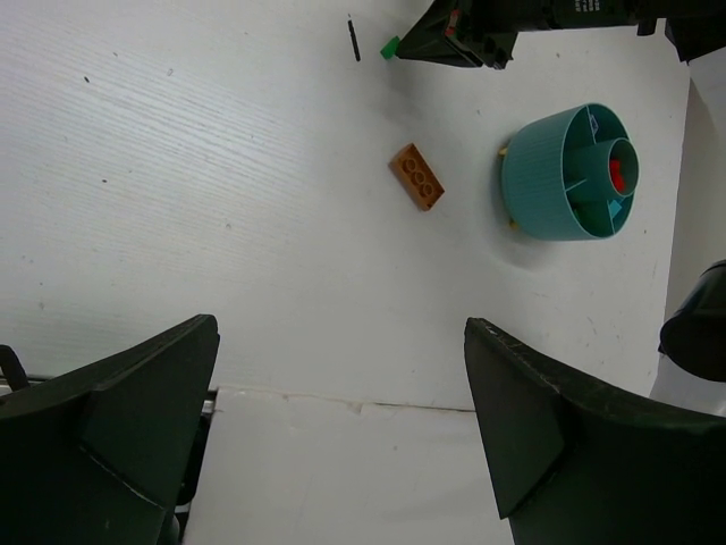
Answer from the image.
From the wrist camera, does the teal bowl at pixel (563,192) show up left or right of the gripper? right
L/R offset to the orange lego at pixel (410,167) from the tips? right 0.060 metres
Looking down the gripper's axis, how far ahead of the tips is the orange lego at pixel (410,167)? ~0.294 metres
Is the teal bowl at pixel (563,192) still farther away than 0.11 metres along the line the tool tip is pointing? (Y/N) Y
